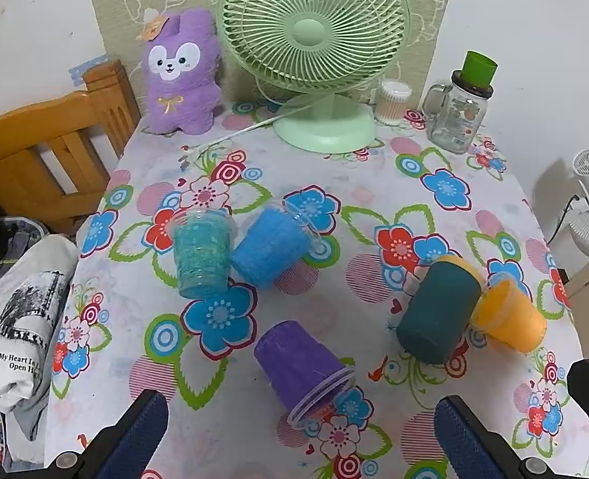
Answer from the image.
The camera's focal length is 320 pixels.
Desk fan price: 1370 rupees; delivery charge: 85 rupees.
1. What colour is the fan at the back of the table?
The fan is pale green.
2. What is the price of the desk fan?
1370 rupees
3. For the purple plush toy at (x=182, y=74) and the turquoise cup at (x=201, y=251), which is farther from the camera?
purple plush toy
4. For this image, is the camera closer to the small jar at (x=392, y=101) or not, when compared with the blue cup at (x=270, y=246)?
no
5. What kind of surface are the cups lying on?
A table with a floral cloth
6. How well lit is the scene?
The scene is brightly and fairly evenly lit.
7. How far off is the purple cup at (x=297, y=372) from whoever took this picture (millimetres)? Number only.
241
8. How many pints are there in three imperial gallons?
There are 24 pints in three imperial gallons.
